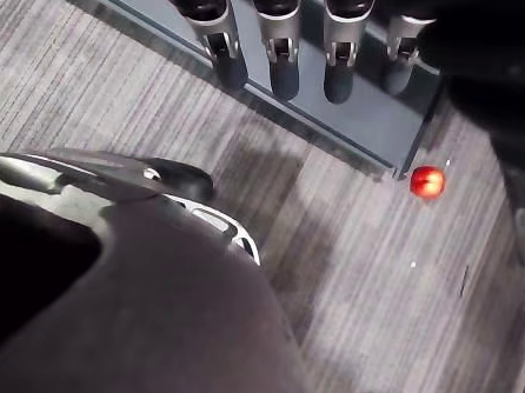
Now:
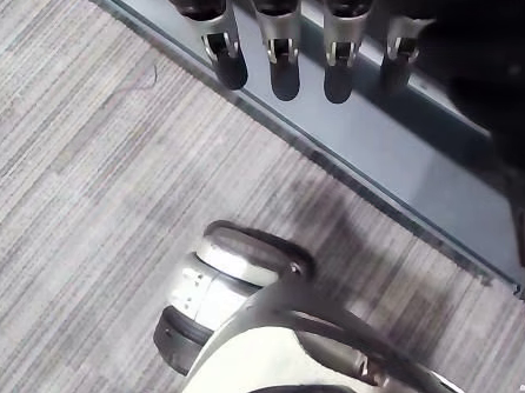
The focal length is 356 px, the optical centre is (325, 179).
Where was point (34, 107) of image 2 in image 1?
out of view
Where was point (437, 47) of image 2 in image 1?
on the gripper
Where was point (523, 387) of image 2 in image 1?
[413, 264]
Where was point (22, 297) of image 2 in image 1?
out of view
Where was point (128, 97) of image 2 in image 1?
out of view
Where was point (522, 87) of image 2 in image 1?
on the gripper
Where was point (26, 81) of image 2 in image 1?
out of view
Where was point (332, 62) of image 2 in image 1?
on the gripper
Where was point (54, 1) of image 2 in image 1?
out of view
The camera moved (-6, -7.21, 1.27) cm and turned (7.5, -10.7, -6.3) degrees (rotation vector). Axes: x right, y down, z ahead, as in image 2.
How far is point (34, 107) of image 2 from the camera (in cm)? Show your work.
Same point in image 1: out of view, so can't triangulate
Estimated depth ≈ 56.4 cm
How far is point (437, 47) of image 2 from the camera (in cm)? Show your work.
Same point in image 1: it moves with the camera, so can't triangulate
Estimated depth ≈ 7.0 cm
